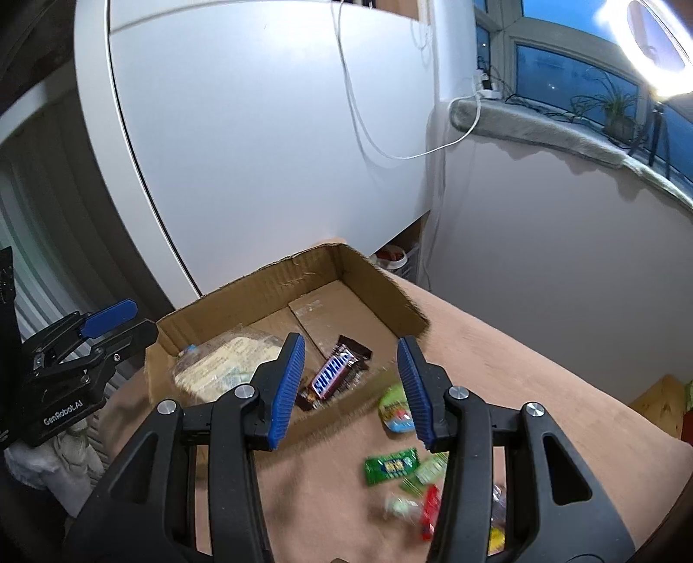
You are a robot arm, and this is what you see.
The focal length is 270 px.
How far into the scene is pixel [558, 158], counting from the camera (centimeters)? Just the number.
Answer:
39.5
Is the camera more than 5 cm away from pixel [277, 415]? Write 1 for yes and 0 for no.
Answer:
1
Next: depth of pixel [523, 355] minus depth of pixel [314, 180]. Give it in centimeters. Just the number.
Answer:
-15.2
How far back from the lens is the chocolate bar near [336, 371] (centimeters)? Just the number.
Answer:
23.1
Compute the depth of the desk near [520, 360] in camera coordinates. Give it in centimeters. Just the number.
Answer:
23.7
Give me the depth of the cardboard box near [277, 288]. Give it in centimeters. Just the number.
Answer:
31.1
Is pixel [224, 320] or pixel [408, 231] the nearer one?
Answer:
pixel [224, 320]
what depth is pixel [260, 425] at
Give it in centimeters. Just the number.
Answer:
6.7
